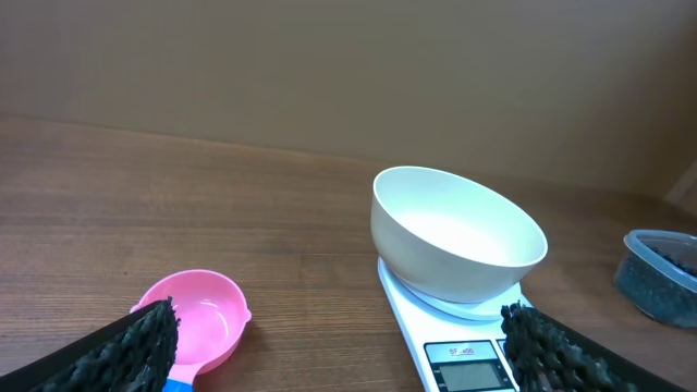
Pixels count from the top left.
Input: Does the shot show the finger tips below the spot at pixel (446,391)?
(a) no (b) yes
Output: a
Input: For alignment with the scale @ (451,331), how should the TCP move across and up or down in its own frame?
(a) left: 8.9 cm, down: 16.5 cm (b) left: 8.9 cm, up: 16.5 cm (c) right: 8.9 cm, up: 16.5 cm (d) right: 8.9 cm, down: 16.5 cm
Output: d
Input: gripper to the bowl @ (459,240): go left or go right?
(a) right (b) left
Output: a
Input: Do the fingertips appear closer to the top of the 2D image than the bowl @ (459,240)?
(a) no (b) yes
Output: a
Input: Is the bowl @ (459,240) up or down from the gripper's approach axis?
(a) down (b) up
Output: a
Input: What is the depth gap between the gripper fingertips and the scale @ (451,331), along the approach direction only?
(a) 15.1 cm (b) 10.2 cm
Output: a
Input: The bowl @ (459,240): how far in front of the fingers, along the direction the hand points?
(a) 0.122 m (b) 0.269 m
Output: b
